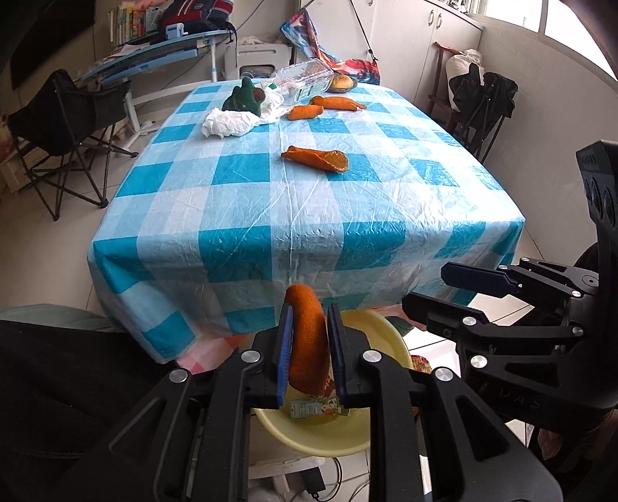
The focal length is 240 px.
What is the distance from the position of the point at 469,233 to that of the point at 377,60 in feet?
4.492

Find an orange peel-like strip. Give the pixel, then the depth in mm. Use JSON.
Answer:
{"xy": [309, 344], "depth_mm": 105}

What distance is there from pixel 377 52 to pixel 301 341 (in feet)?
4.956

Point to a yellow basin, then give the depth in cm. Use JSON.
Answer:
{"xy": [390, 336], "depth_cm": 30.9}

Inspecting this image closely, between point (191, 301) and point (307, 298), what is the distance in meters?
0.147

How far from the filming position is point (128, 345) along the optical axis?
0.222 meters

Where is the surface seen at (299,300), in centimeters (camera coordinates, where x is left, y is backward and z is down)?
(0.4, -12.4, 2.6)

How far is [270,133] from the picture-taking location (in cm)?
27.0

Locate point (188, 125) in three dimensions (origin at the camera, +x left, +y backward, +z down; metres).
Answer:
(0.176, -0.284, -0.185)

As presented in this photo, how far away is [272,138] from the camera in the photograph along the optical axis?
261mm

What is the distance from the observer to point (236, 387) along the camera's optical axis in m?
0.061

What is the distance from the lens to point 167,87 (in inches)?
41.71

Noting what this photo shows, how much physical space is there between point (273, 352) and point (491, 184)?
0.344 m

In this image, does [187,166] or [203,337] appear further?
[203,337]

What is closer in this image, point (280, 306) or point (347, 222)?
point (347, 222)

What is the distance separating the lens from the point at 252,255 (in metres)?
0.173

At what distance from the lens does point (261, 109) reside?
0.939 feet

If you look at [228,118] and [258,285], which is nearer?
[258,285]

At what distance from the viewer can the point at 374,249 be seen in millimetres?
191
